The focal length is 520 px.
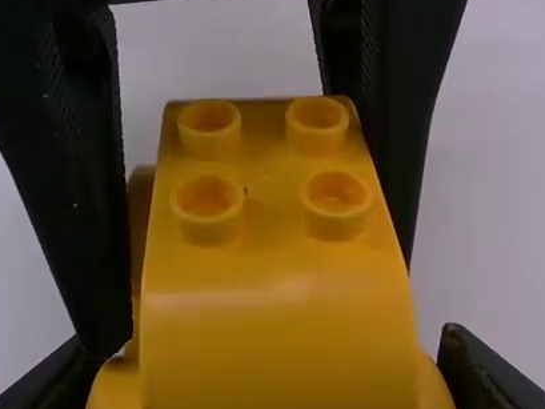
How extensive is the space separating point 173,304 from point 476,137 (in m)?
0.139

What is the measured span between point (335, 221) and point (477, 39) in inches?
7.20

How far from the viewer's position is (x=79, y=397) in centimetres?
8.3

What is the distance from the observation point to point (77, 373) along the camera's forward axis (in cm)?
8.2

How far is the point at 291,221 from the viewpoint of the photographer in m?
0.071

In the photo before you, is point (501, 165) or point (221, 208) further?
point (501, 165)

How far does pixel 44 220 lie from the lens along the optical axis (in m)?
0.075

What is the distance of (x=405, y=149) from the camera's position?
80 mm

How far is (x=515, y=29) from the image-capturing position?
223mm

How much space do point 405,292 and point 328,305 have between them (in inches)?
0.40

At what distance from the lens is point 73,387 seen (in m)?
0.081

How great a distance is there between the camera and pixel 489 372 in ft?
0.248

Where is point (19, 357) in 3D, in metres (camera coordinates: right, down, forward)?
(-0.056, 0.034, 0.117)

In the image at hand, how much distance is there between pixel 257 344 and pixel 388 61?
0.042m

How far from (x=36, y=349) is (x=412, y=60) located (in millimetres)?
101

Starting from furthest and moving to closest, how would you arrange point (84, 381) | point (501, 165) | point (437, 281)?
1. point (501, 165)
2. point (437, 281)
3. point (84, 381)

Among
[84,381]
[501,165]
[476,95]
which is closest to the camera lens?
[84,381]

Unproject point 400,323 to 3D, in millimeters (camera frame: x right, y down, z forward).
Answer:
(16, 14, 65)

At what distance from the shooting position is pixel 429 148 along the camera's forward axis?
0.168m

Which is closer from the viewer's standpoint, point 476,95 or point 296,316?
point 296,316

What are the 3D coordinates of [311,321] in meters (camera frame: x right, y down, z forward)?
(0.005, 0.014, 0.064)

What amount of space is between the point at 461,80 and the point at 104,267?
6.31 inches

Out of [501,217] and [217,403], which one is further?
[501,217]
